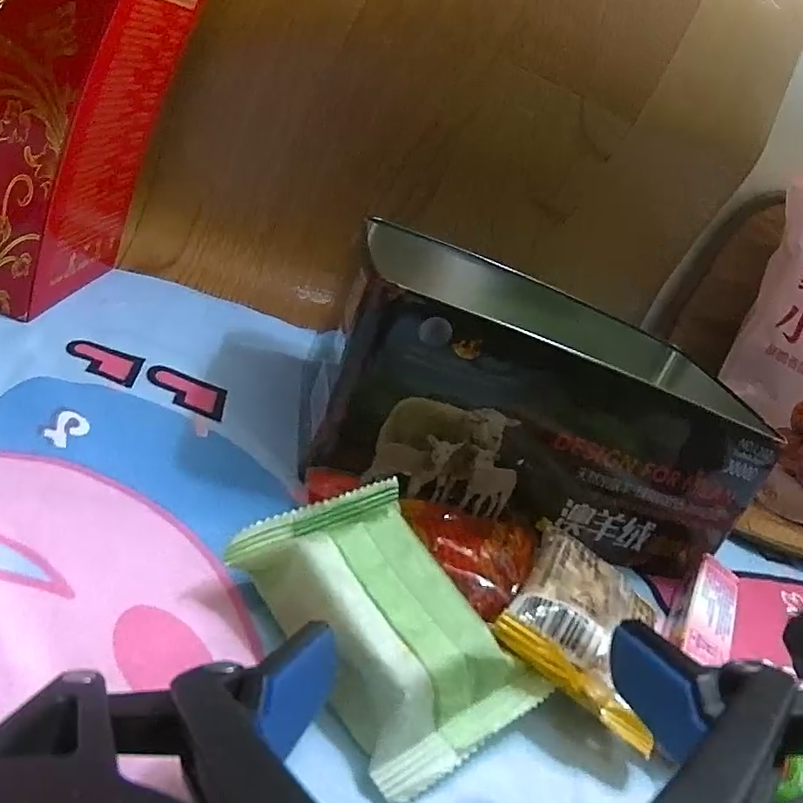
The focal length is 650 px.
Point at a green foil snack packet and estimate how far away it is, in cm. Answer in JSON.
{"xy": [427, 684], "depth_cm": 16.1}
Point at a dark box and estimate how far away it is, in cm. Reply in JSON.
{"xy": [470, 381], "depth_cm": 22.4}
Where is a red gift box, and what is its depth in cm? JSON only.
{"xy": [64, 8], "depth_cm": 16.5}
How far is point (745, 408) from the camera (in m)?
0.318
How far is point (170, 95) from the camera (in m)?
0.296
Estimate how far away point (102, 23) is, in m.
0.174
